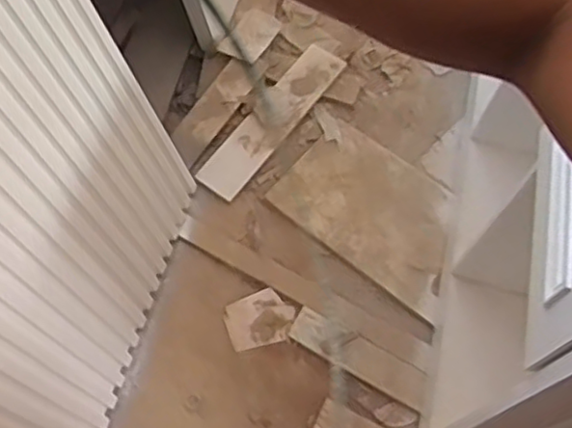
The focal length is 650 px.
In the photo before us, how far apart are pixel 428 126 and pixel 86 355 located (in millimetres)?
1121

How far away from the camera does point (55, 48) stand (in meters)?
1.098

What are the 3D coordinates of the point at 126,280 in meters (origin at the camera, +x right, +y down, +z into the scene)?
(-0.355, 0.145, 1.424)

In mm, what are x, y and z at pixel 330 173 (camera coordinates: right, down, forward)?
(114, -109, 1746)

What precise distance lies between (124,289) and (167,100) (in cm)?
67.6

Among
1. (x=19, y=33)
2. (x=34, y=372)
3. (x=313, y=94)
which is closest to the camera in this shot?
(x=19, y=33)

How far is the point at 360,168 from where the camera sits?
174.5 centimetres

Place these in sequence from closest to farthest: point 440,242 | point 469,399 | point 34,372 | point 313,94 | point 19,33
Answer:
point 19,33
point 34,372
point 469,399
point 440,242
point 313,94

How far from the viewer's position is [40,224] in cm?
109.7

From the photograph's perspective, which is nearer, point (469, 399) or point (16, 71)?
point (16, 71)

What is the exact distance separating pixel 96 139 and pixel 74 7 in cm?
25.7

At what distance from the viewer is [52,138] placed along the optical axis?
3.655ft

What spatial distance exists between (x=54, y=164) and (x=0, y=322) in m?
0.285

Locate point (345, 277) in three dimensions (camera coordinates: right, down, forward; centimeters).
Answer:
(14.2, 15.2, 163.1)

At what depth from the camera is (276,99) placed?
71.83 inches

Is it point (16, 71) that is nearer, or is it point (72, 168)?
point (16, 71)

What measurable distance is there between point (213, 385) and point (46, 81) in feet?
2.577

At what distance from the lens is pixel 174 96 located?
6.126 feet

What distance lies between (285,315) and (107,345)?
1.391ft

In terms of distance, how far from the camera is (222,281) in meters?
1.600

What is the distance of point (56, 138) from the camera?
1.122m

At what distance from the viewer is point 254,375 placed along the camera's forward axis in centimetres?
151.4

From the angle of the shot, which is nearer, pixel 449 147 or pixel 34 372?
pixel 34 372
